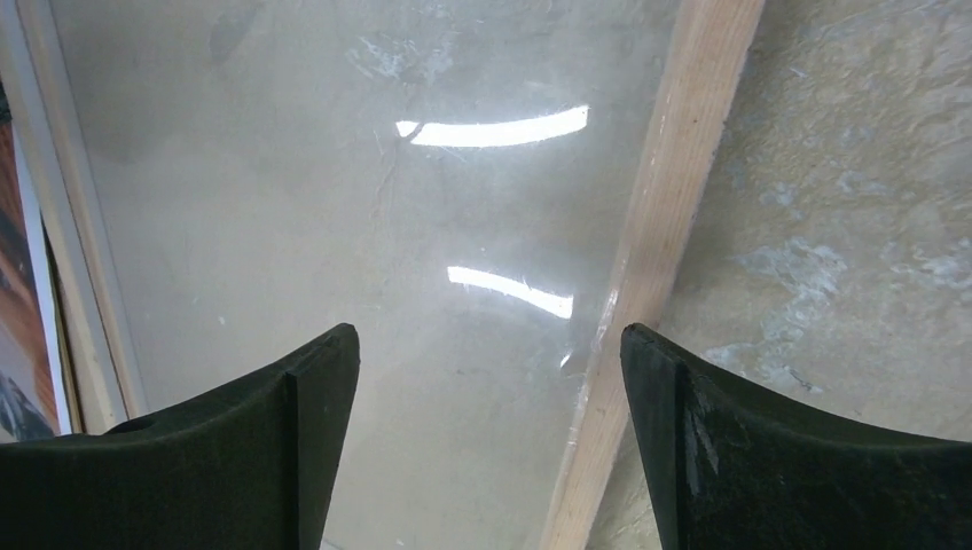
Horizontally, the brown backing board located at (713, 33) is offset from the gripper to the right.
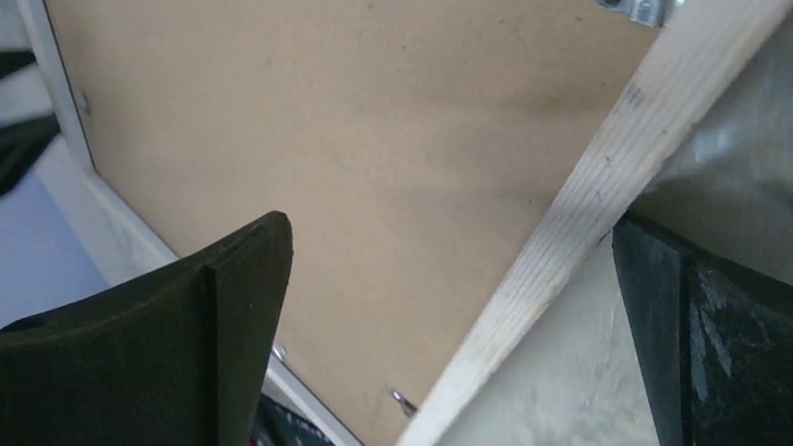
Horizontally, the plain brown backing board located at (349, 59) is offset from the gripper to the left.
